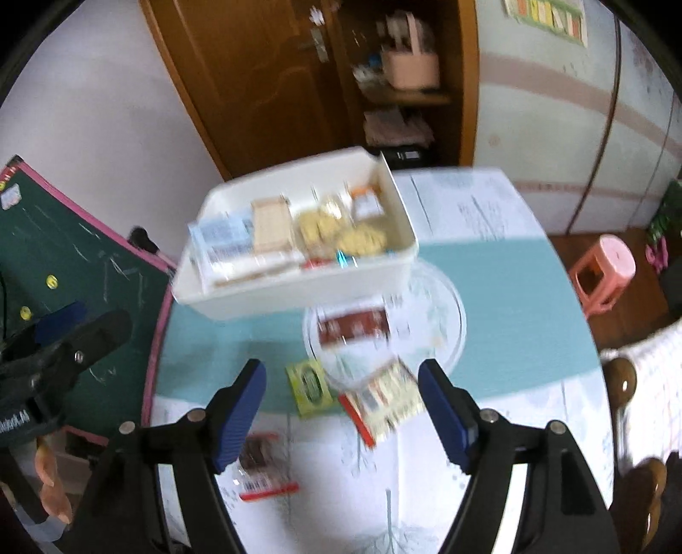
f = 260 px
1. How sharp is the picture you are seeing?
Somewhat soft and blurry
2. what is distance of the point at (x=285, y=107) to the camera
1.131 m from the camera.
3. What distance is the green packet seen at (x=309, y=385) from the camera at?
The depth is 0.275 m.
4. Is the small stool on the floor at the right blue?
No, the small stool is pink.
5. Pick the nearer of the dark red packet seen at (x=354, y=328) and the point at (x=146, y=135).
The closer one is the dark red packet seen at (x=354, y=328).
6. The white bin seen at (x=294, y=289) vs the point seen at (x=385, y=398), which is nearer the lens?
Pretty sure it's the point seen at (x=385, y=398).
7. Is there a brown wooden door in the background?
Yes, a brown wooden door is behind the table.
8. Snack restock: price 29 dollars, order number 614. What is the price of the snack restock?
The snack restock costs 29 dollars.
